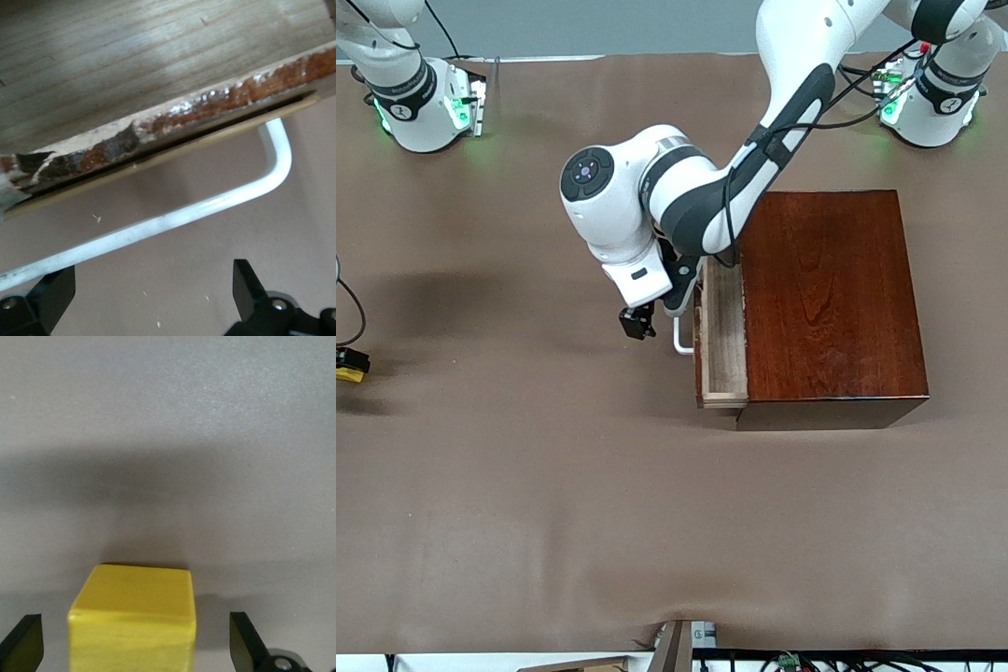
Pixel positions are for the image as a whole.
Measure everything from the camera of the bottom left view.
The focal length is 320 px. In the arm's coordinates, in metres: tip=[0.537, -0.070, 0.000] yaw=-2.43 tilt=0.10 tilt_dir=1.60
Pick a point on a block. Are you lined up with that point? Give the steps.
Block: pixel (131, 637)
Spot straight below the gripper: (136, 618)
Gap right in the image ≈ 0.003 m
Gap up in the image ≈ 0.012 m (measured in the arm's xy plane; from this camera angle, the point appears below the landing spot)
Image right, in the arm's axes = (cos(yaw), sin(yaw)) = (cos(-2.43), sin(-2.43)) = (-0.757, -0.653)
Image up, in the arm's axes = (-sin(yaw), cos(yaw)) = (0.653, -0.757)
Move = gap right × image right + gap up × image up = 0.003 × (-0.757, -0.653) + 0.012 × (0.653, -0.757) = (0.006, -0.011) m
New position = tip + move = (0.537, -0.070) + (0.006, -0.011) = (0.543, -0.081) m
Distance to move = √(0.006² + (-0.011)²) = 0.013 m
Lined up (within 0.02 m)? 0.013 < 0.02, so yes
